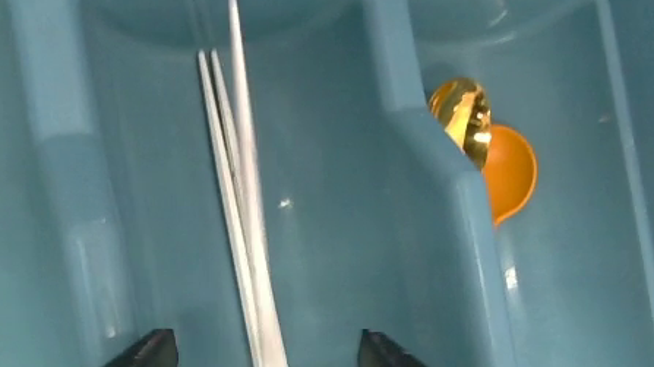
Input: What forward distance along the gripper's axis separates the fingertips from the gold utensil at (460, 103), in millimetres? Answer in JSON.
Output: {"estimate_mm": 131}
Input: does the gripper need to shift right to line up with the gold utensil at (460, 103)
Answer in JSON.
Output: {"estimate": true}
